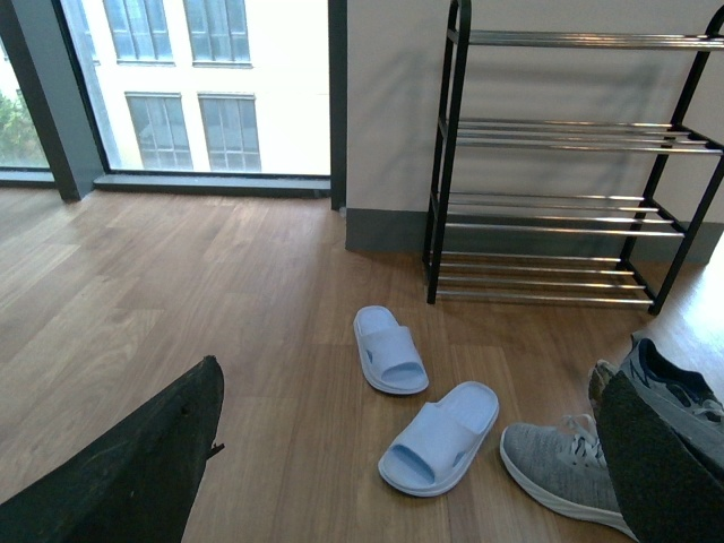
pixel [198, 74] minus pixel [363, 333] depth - 693 millimetres
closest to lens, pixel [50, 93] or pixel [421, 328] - pixel [421, 328]
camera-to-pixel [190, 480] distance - 86 millimetres
